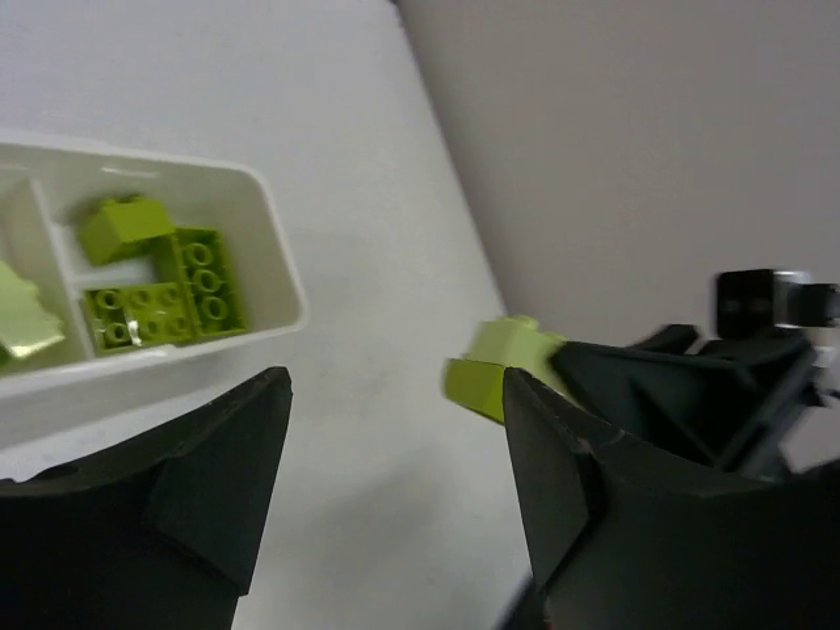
What's the distance to the yellow-green lego near (x=118, y=232) from the camera position?
Answer:
240 mm.
I'd like to know the width of the yellow-green lego near (x=118, y=232).
Answer:
29 mm.
